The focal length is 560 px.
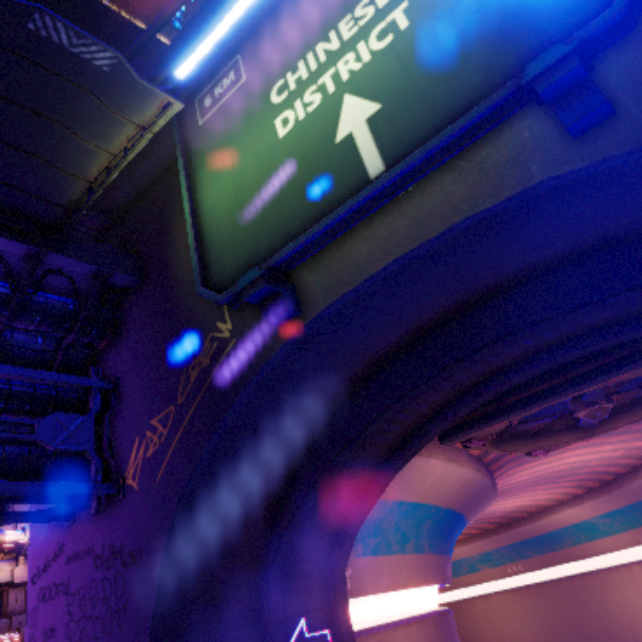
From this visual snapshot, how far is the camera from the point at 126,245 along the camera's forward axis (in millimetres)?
12811

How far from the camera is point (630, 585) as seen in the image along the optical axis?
37623 mm

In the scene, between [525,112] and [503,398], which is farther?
[503,398]

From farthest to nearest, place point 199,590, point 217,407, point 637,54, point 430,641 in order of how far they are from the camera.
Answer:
point 430,641
point 199,590
point 217,407
point 637,54

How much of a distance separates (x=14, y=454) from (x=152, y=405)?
266cm

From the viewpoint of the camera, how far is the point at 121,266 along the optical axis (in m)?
12.1

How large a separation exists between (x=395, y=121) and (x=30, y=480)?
363 inches

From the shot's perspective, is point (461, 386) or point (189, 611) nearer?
point (189, 611)

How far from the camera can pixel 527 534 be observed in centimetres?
4219

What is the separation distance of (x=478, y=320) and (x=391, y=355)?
70.3 inches

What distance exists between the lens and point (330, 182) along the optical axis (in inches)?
331

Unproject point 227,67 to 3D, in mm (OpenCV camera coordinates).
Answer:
(-1968, -5337, 11013)

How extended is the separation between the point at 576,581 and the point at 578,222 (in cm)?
4029

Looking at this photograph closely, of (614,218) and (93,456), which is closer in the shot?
(614,218)

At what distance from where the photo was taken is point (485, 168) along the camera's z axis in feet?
24.7

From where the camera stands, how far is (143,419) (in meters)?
11.3

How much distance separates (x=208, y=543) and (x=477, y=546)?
3956 cm

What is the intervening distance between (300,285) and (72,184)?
492 centimetres

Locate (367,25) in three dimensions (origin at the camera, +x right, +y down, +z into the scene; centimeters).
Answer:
(73, -478, 861)

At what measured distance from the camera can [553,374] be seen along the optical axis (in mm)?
12213

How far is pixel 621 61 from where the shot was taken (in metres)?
6.68

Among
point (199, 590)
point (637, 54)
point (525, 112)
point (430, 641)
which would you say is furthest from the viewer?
point (430, 641)

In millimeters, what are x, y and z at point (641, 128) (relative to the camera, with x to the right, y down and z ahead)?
(3527, -2185, 6426)
